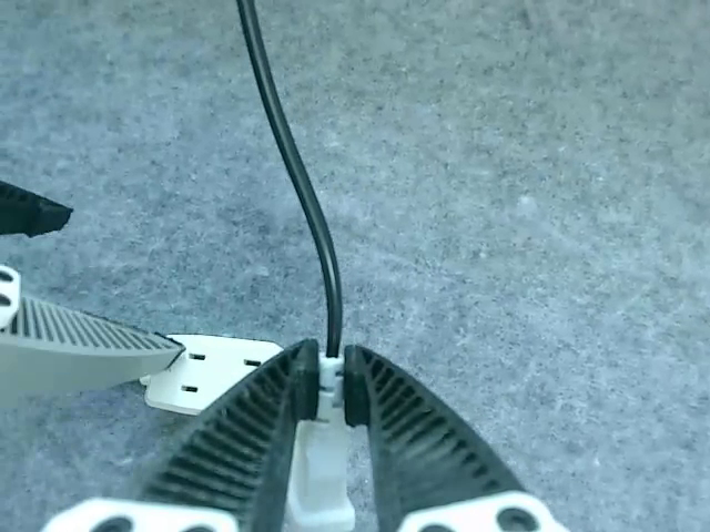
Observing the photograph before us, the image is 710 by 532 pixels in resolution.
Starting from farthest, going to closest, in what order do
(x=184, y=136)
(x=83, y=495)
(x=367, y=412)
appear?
1. (x=184, y=136)
2. (x=83, y=495)
3. (x=367, y=412)

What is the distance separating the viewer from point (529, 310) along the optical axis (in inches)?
7.91

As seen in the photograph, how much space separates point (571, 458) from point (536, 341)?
0.044m

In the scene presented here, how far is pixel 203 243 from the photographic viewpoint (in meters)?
0.217

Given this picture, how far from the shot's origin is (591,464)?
0.184 m

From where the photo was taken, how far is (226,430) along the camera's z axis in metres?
0.093

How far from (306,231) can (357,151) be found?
4.4 centimetres

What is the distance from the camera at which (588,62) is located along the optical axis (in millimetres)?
234

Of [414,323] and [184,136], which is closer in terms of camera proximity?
[414,323]

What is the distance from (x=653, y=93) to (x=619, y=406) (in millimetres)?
141

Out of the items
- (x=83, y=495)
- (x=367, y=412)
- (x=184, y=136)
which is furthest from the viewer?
(x=184, y=136)

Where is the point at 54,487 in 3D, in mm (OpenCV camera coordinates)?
(-121, 85, 193)

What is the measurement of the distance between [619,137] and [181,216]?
19.6cm

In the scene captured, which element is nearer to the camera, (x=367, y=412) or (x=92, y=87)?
(x=367, y=412)

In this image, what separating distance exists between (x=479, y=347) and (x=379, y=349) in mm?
39

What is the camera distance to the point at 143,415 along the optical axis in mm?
198

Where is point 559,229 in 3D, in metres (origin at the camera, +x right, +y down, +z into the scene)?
(0.080, -0.015, 0.210)

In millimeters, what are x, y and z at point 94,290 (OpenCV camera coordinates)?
(-116, 10, 214)

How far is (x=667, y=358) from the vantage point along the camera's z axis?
0.634 feet

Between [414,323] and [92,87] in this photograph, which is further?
[92,87]

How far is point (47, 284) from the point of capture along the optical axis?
216mm

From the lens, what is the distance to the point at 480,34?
0.241 metres

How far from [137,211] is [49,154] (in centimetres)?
5.5
